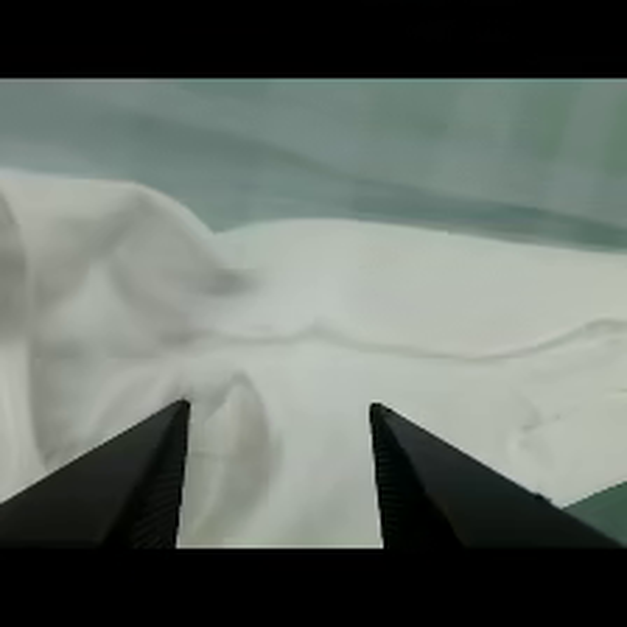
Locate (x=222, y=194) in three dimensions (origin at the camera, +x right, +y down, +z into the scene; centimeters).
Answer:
(-2.0, -3.8, 19.8)

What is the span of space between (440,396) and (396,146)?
0.415 ft

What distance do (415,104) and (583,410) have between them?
263mm

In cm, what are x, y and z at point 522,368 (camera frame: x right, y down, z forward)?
(11.9, 2.3, 34.8)

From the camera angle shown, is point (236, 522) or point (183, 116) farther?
point (236, 522)

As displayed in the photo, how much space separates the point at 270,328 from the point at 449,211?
9.1 cm

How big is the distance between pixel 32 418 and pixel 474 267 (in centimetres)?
19.0

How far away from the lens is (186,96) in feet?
0.593

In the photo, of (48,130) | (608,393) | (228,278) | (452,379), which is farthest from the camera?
(608,393)

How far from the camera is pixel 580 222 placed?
0.330m

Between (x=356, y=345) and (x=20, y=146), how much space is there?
0.475 ft

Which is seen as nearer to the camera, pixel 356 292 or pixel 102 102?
pixel 102 102

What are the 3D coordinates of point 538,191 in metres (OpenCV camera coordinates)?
(0.110, -0.059, 0.298)

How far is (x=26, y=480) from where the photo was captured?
194 mm

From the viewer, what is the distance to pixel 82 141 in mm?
168

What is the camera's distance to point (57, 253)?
0.565 ft

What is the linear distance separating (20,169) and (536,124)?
0.209m

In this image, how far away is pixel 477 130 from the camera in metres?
0.258

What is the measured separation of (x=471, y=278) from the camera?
0.291 meters

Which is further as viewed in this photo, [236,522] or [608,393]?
[608,393]

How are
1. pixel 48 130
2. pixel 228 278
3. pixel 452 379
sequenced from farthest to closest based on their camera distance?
pixel 452 379
pixel 228 278
pixel 48 130

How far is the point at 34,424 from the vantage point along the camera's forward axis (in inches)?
7.42

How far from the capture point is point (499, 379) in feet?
1.110
